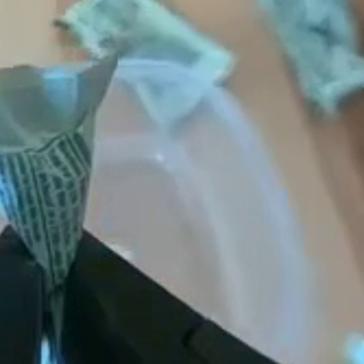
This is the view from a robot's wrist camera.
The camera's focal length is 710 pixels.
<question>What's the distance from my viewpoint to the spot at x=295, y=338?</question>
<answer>8.7 inches.</answer>
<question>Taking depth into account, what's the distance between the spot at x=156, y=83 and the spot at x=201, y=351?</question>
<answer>7.1 inches.</answer>
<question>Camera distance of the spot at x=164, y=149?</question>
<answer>9.4 inches.</answer>
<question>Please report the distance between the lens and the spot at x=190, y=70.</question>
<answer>9.6 inches.</answer>
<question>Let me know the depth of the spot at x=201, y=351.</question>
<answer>2.8 inches.</answer>
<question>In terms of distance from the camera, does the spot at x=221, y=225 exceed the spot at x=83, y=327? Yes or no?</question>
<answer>Yes.</answer>
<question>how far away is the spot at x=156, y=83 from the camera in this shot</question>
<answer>9.6 inches.</answer>
